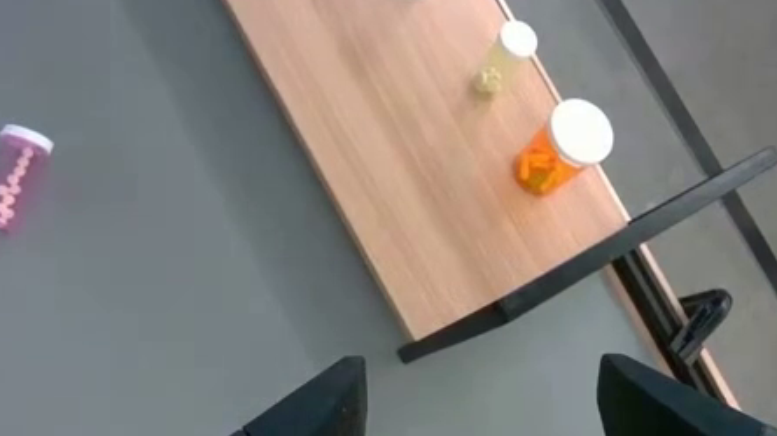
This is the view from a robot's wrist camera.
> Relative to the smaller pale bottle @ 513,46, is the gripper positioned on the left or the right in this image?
Left
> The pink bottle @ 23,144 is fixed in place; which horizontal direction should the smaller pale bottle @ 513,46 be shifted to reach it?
Left
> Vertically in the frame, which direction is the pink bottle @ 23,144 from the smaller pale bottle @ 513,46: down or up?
Down
